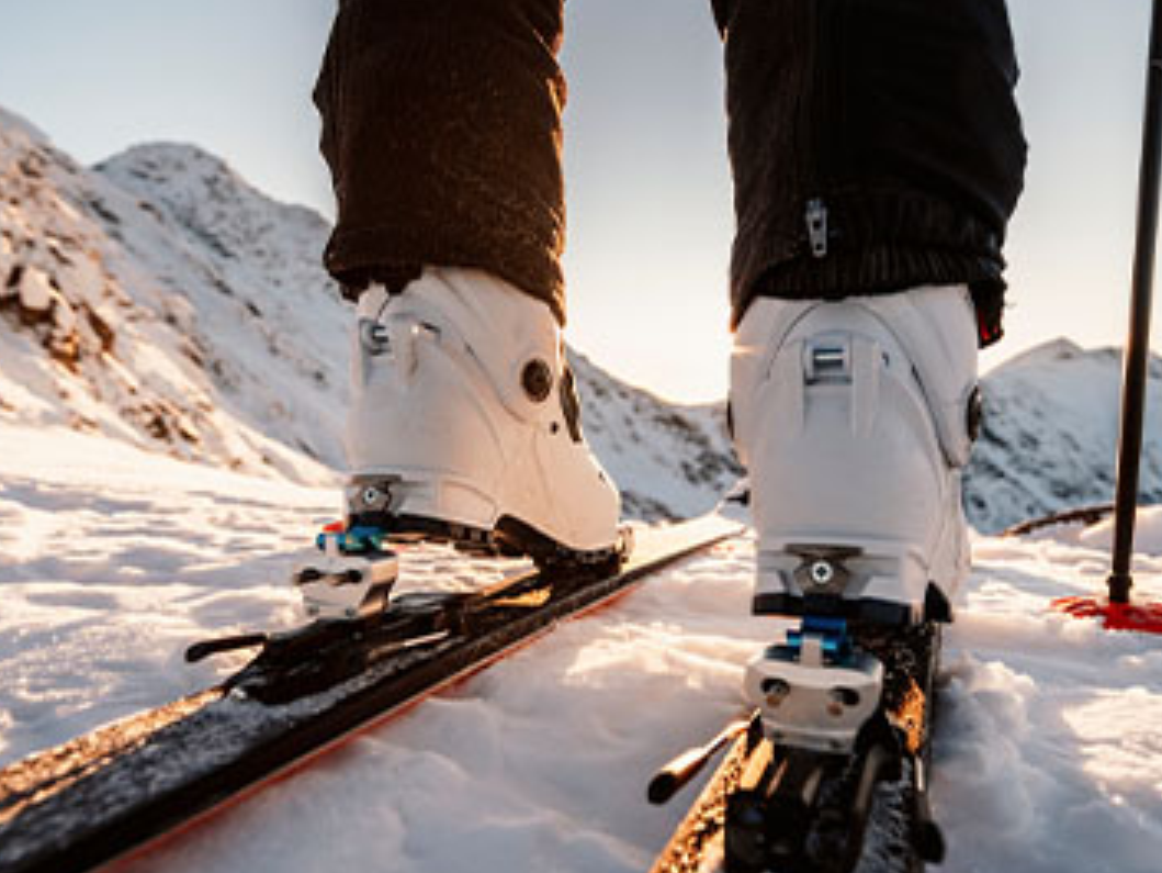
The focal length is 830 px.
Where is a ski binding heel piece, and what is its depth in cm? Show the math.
Position in the image: (814, 690)
Endpoints: (758, 709), (880, 663)
Apparent span = √((880 - 758)² + (709 - 663)²) = 130 px
Actual span ≈ 6.2 cm
Distance from the camera = focal length · actual span / apparent span = 830 · 6.2 / 130 = 39.6 cm
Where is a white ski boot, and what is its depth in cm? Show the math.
Position in the image: (857, 452)
Endpoints: (857, 298), (860, 620)
Apparent span = √((860 - 857)² + (620 - 298)²) = 322 px
Actual span ≈ 17.6 cm
Distance from the camera = focal length · actual span / apparent span = 830 · 17.6 / 322 = 45.4 cm
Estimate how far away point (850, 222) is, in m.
0.448
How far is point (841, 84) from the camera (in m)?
0.449
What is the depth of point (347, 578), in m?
0.583
